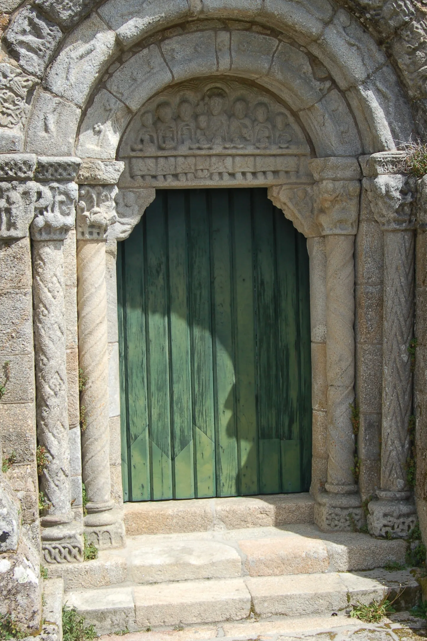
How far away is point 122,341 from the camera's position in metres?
5.61

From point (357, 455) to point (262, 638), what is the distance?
129cm

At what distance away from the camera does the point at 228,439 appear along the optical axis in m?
5.77

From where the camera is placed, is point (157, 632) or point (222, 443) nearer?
point (157, 632)

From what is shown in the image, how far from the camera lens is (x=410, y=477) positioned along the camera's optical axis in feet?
17.5

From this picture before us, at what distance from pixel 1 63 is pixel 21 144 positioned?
441mm

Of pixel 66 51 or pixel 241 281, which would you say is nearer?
pixel 66 51

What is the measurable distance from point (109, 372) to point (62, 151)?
138 centimetres

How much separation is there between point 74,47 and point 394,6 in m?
1.84

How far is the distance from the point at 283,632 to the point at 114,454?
1442 millimetres

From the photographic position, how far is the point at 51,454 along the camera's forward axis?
4.97 meters

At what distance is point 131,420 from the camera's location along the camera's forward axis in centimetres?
567

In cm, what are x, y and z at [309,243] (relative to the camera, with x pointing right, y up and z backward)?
(62, 50, -560)

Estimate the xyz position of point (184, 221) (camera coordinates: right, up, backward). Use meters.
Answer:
(-0.19, 0.64, -5.65)

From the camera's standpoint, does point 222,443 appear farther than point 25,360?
Yes

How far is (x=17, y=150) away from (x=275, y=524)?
2829 mm

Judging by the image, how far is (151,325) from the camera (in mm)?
5646

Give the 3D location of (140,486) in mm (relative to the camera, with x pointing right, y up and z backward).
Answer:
(-473, -1078, -5690)

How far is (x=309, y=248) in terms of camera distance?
560 cm

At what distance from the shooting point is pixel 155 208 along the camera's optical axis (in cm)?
563

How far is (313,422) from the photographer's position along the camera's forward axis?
18.6ft
